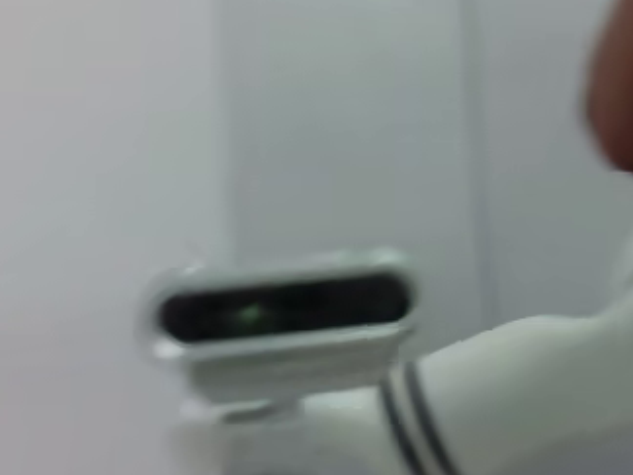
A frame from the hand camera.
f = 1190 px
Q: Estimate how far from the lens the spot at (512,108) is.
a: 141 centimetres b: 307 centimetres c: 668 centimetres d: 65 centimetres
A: a
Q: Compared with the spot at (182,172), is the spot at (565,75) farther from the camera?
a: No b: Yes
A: b
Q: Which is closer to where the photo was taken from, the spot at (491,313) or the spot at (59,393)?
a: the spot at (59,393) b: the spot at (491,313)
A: a
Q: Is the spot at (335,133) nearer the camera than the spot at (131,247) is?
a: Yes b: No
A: b
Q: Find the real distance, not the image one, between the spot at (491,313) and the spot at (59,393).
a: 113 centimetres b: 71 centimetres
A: b
